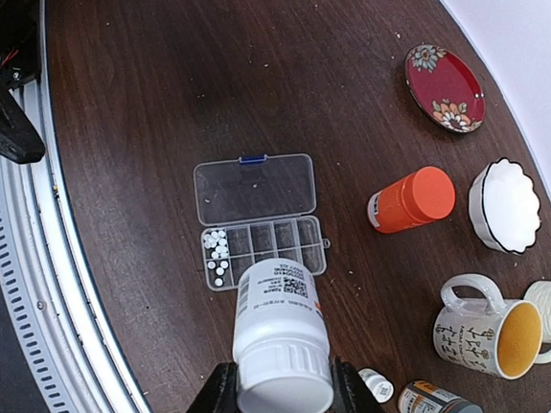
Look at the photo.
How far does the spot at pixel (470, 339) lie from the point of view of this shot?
28.6 centimeters
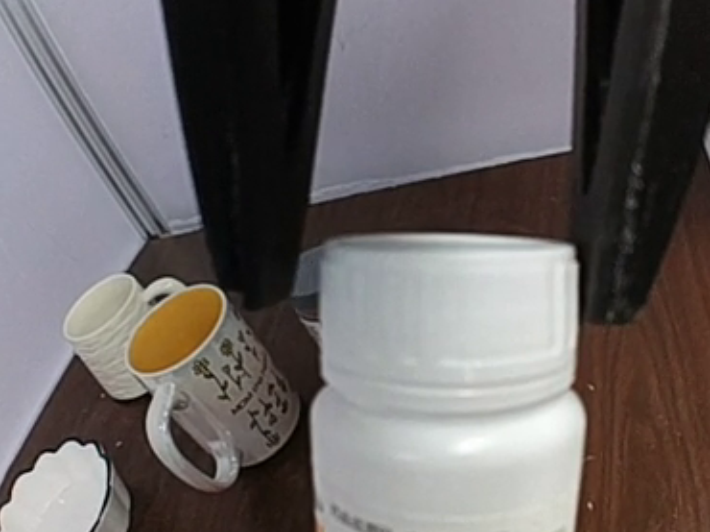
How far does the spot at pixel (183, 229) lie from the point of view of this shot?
91.1 centimeters
